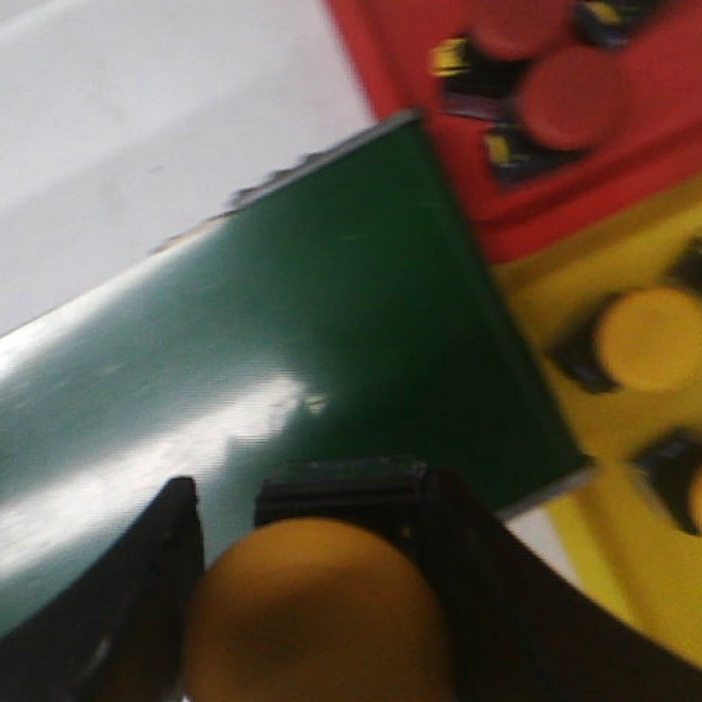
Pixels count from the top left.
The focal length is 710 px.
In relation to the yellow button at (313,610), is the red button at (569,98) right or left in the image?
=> right
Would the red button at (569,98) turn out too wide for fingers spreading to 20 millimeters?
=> Yes.
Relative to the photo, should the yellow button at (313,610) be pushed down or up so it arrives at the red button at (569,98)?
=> up
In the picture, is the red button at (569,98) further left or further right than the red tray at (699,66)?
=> left
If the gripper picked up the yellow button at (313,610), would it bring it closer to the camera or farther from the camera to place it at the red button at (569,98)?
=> farther
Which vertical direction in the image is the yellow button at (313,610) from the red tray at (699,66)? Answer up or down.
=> down
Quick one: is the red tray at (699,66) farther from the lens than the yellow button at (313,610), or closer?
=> farther
